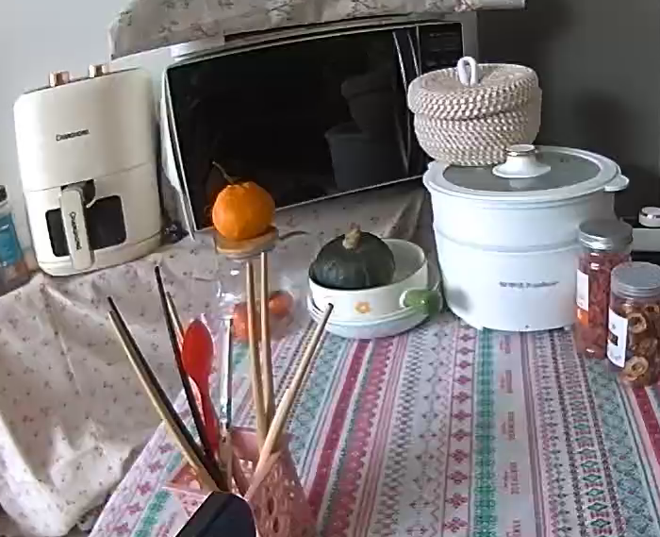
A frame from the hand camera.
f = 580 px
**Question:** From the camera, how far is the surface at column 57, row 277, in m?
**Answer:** 0.868 m.

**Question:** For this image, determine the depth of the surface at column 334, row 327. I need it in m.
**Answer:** 0.714 m.

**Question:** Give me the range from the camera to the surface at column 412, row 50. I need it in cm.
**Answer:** 82.8 cm.

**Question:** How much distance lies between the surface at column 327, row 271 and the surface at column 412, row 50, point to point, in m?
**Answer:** 0.367 m.

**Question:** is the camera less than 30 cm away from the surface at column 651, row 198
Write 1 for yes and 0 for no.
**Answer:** 0

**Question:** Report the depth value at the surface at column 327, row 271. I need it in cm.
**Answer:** 71.4 cm.

